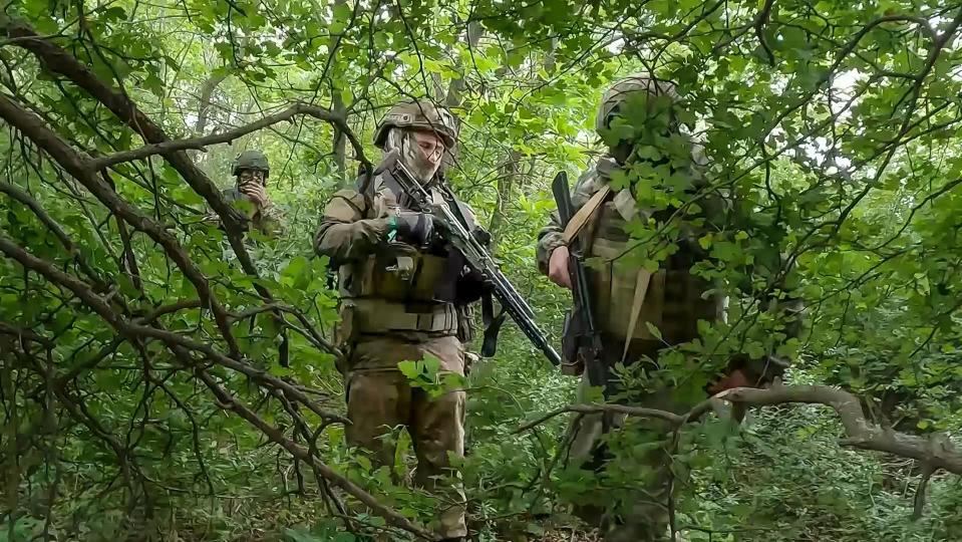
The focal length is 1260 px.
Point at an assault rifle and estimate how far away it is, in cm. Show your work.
Location: (581, 294)
Edges: (559, 172), (605, 394)
Size in the image = sqrt((605 - 559)^2 + (394 - 172)^2) = 227 px
True size ≈ 79.1 cm
Distance from the camera = focal length * true size / size in the image = 1260 * 79.1 / 227 = 439.1 cm
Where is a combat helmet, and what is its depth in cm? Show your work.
Location: (418, 120)
Edges: (381, 120), (456, 122)
Size in the image = sqrt((456 - 381)^2 + (122 - 120)^2) = 75 px
True size ≈ 28.4 cm
Distance from the camera = focal length * true size / size in the image = 1260 * 28.4 / 75 = 477.1 cm
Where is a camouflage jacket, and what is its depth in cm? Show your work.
Location: (663, 285)
Edges: (553, 213), (783, 361)
Size in the image = sqrt((783 - 553)^2 + (361 - 213)^2) = 274 px
True size ≈ 91.5 cm
Distance from the camera = focal length * true size / size in the image = 1260 * 91.5 / 274 = 420.8 cm
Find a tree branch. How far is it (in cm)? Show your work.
Location: (235, 136)
Edges: (88, 162), (345, 121)
Size in the image = sqrt((345 - 88)^2 + (162 - 121)^2) = 260 px
True size ≈ 57.7 cm
Distance from the camera = focal length * true size / size in the image = 1260 * 57.7 / 260 = 279.6 cm
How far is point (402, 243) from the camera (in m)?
4.50
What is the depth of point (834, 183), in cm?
280.9
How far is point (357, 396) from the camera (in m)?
4.61
